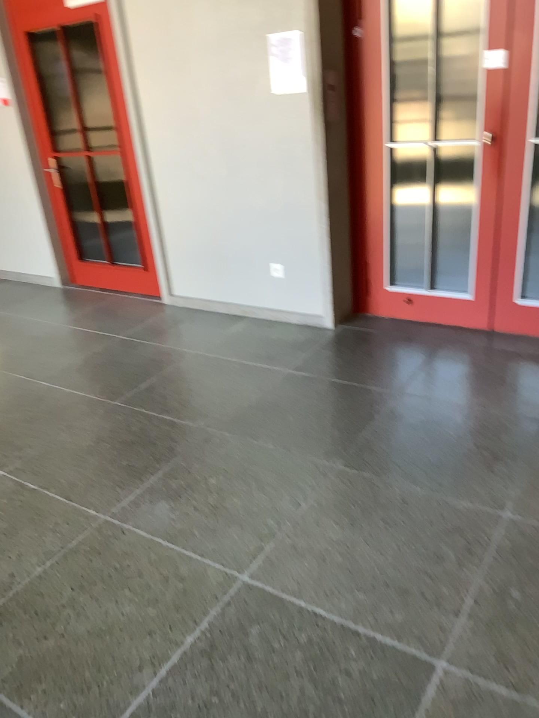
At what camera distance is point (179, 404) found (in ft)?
10.3

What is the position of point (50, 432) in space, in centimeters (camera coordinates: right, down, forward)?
(-109, 41, 300)

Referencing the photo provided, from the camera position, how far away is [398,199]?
3.57 meters

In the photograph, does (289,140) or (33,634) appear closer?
(33,634)

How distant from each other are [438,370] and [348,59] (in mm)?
1819

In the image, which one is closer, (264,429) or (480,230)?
(264,429)

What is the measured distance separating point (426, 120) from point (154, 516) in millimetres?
2522

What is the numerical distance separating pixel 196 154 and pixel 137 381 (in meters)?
1.59

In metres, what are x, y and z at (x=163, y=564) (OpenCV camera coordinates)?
(-0.37, 0.75, 2.09)

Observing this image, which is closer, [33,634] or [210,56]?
[33,634]

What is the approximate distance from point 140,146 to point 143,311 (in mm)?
1184

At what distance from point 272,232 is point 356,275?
2.02ft

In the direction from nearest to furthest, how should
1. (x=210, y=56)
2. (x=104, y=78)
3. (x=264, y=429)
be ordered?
(x=264, y=429) < (x=210, y=56) < (x=104, y=78)

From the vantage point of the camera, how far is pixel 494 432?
8.61ft

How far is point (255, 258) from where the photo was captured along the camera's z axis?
13.2 ft

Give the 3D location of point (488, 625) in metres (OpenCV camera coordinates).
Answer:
(0.64, 0.80, 1.74)

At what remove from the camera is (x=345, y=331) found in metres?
3.80

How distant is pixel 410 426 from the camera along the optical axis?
9.00ft

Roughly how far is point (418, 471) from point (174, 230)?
8.75 ft

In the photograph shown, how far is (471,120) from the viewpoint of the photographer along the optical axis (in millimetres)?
3172

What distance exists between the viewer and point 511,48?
116 inches

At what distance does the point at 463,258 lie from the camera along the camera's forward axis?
3.49 metres

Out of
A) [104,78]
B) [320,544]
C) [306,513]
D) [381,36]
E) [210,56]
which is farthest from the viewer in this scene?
[104,78]
